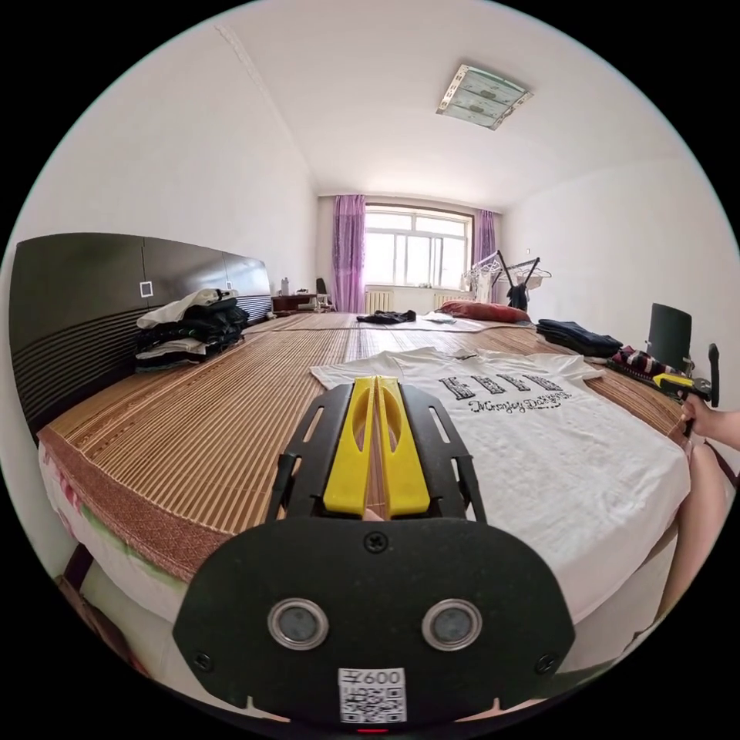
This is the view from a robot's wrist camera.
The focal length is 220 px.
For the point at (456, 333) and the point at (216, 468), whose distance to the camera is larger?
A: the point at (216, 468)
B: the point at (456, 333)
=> B
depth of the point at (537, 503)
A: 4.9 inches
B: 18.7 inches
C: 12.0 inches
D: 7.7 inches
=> D
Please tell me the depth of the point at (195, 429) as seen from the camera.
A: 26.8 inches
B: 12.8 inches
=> B
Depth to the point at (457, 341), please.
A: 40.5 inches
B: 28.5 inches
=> A
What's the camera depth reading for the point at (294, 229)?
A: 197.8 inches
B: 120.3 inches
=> B
